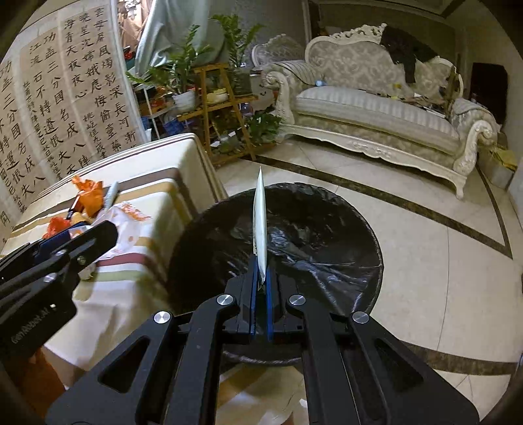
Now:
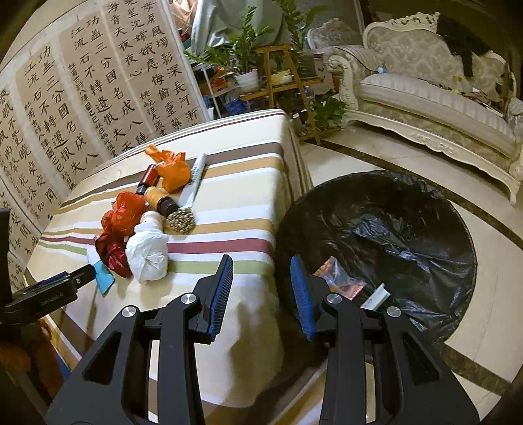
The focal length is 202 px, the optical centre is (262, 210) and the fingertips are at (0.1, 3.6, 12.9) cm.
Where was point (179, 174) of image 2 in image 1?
[94, 201]
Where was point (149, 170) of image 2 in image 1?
[78, 197]
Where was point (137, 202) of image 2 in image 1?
[64, 226]
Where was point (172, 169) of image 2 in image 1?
[89, 197]
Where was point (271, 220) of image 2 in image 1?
[152, 237]
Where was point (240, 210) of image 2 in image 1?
[131, 230]
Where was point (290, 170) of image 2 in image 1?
[193, 191]
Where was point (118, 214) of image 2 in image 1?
[50, 236]
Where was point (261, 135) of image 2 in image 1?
[166, 160]
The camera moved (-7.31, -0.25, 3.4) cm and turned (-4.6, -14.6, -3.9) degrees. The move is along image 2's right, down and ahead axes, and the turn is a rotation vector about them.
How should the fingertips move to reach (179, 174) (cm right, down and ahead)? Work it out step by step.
In image 1: (94, 201)
Lens distortion: too large to triangulate
Depth by eye: about 22.2 cm
Right of the camera: about -9.8 cm
Down from the camera: about -4.3 cm
From the fingertips = (right, down, depth) - fingertips = (-9.8, -4.3, 22.2) - (0.1, 3.6, 12.9) = (-9.9, -7.9, 9.3) cm
Would the fingertips close on that exact spot? no
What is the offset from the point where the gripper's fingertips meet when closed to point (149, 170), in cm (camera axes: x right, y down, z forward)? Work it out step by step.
In image 1: (78, 197)
Lens distortion: too large to triangulate
Depth by eye: about 28.0 cm
Right of the camera: about -17.9 cm
Down from the camera: about -6.3 cm
From the fingertips = (right, down, depth) - fingertips = (-17.9, -6.3, 28.0) - (0.1, 3.6, 12.9) = (-18.0, -9.9, 15.1) cm
Would the fingertips close on that exact spot? no
